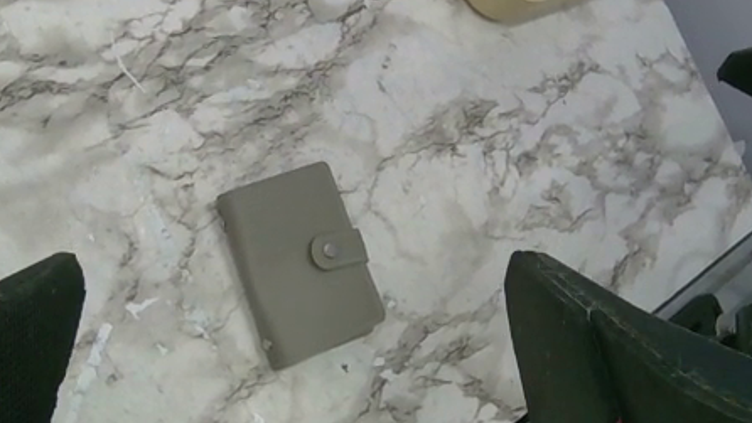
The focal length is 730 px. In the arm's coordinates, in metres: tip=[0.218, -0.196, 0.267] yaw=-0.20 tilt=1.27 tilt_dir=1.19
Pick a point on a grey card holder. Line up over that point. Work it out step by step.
Grey card holder: pixel (294, 241)
Spot straight below the gripper: (48, 370)
Error right in the picture ~ 0.124 m
Error up in the picture ~ 0.077 m
Picture right, in the arm's axes = (cos(yaw), sin(yaw)) = (cos(-0.20), sin(-0.20)) = (0.980, -0.199)
Picture up, in the arm's axes = (-sin(yaw), cos(yaw)) = (0.199, 0.980)
Move = error right * picture right + error up * picture up = 0.124 * (0.980, -0.199) + 0.077 * (0.199, 0.980) = (0.137, 0.051) m
New position = tip + move = (0.218, -0.196) + (0.137, 0.051) = (0.355, -0.145) m
Length of the move = sqrt(0.137**2 + 0.051**2) = 0.146 m
Already lined up (within 0.02 m)? 0.146 >= 0.02, so no
